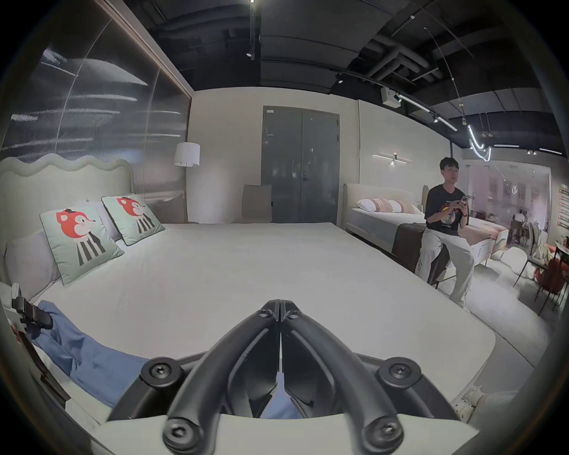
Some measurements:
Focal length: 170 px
What is the depth value of point (221, 124)? Round it. Spell it out.
Eight feet

What is the depth value of point (373, 210)? Round it. Spell it out.
Eight feet

What is the depth value of point (330, 189)? Round it. Spell it out.
Ten feet

What is the depth value of point (410, 125)? Round it. Spell it out.
Nine feet

What is the depth value of point (217, 144)? Round it. Spell it out.
Nine feet

What is the depth value of point (348, 213)? Round it. Spell it out.
Ten feet

Estimate, in the real 3D scene, the distance from point (330, 189) to point (221, 124). Round it. Spell it out.
Eight feet

how far between point (160, 301) and point (410, 125)
Round it. Spell it out.
Sixteen feet

